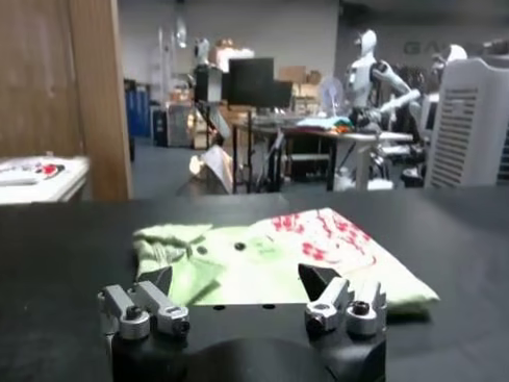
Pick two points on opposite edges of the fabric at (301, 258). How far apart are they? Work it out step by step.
Physical size ≈ 31.1 cm
Opposite edges: (137, 251), (400, 263)
Apparent size = √((400 − 137)² + (263 − 251)²) = 263 px
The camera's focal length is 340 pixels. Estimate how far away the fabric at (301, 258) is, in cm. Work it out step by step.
Distance from the camera = focal length × physical size ÷ apparent size = 340 × 31.1 ÷ 263 = 40.2 cm
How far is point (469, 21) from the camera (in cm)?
714.8
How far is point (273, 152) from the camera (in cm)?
234.7
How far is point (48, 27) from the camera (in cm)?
128.2
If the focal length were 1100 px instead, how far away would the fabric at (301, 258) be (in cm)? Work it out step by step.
Distance from the camera = focal length × physical size ÷ apparent size = 1100 × 31.1 ÷ 263 = 130.1 cm
